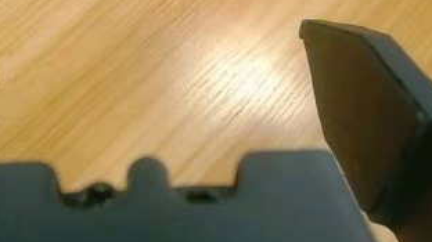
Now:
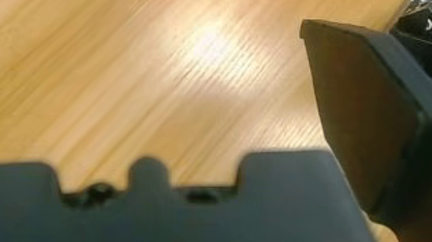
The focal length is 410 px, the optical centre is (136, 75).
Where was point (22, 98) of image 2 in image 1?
[60, 136]
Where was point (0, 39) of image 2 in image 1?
[39, 71]
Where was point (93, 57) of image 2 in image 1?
[136, 93]
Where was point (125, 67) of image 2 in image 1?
[170, 104]
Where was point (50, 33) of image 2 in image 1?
[91, 67]
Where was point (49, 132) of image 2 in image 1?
[87, 173]
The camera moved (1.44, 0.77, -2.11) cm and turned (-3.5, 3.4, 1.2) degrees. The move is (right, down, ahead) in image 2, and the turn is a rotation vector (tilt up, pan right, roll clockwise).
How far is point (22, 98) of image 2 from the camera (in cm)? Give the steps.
In image 1: (60, 136)
Lens distortion: small
Corrected for the turn = (60, 136) rotated by (3.5, -3.4, -1.2) degrees = (36, 113)
Parallax in y = 113 - 98 = 15 px
Pixels from centre = 113 - 75 = 38 px
Depth = (focal length * move down - pixels from centre * move ahead) / parallax = (410 * 0.77 - 38 * (-2.11)) / 15 = (315.7 - (-80.18)) / 15 = 395.88 / 15 = 26.4 cm
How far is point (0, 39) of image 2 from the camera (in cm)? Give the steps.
In image 1: (39, 71)
Lens distortion: small
Corrected for the turn = (39, 71) rotated by (3.5, -3.4, -1.2) degrees = (12, 48)
Parallax in x = 12 - 0 = 12 px
Pixels from centre = 12 - 136 = -124 px
Depth = (focal length * move right - pixels from centre * move ahead) / parallax = (410 * 1.44 - (-124) * (-2.11)) / 12 = (590.4 - 261.64) / 12 = 328.76 / 12 = 27.4 cm
